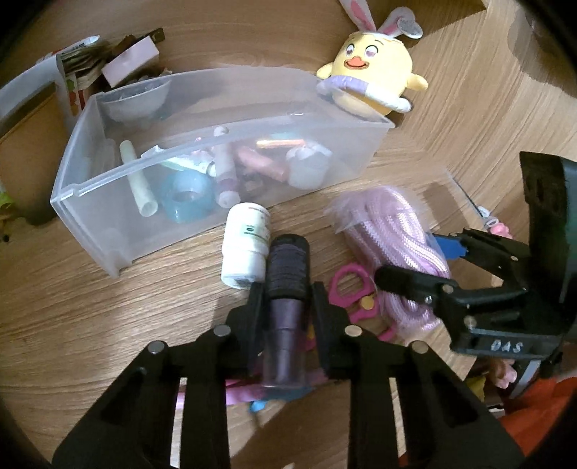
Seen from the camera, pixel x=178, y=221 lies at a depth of 0.13m.
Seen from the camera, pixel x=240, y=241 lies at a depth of 0.12m.
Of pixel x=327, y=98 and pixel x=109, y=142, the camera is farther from pixel x=327, y=98.
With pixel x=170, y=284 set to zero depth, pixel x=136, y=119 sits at 0.04m.
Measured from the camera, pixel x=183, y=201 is 0.12m away.
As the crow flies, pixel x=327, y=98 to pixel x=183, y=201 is 0.21m.
